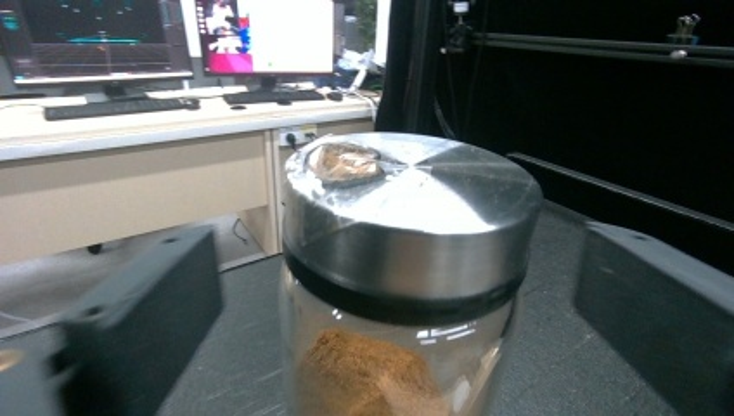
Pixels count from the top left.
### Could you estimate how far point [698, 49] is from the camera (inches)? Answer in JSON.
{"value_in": 32.2}

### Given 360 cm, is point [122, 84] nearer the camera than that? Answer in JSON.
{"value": true}

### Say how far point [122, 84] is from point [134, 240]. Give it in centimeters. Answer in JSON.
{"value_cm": 81.6}

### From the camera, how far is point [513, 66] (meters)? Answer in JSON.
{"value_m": 1.179}

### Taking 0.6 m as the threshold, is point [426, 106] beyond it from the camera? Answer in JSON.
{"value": true}

